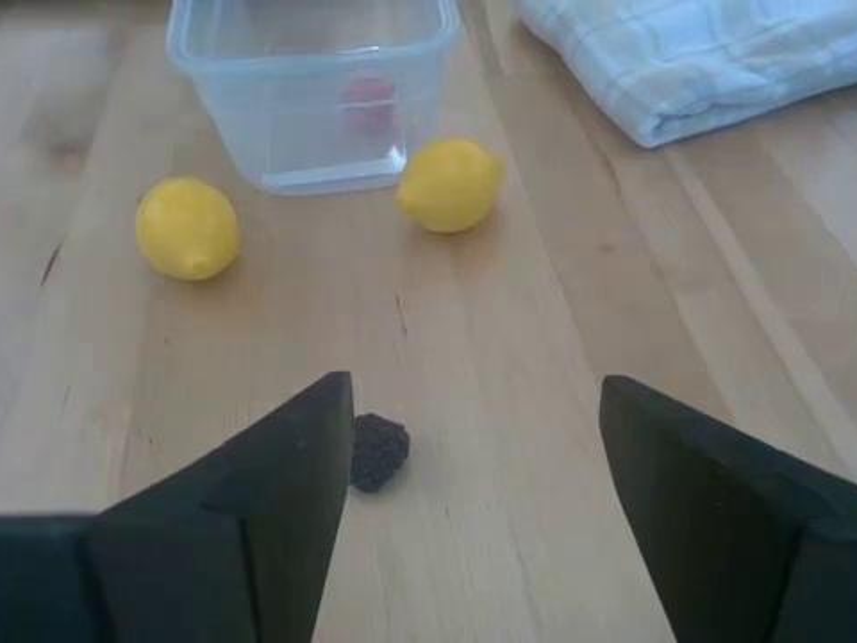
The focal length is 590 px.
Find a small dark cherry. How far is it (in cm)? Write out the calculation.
Pixel: (377, 452)
Opposite edges: (377, 491), (383, 418)
Size in pixels = sqrt((383 - 377)**2 + (491 - 418)**2) = 73 px
True size ~ 2.6 cm
Distance from the camera = focal length * true size / size in pixels = 590 * 2.6 / 73 = 21.0 cm
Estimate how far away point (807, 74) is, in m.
0.308
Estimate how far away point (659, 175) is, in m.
0.308
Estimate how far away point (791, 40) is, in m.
0.311
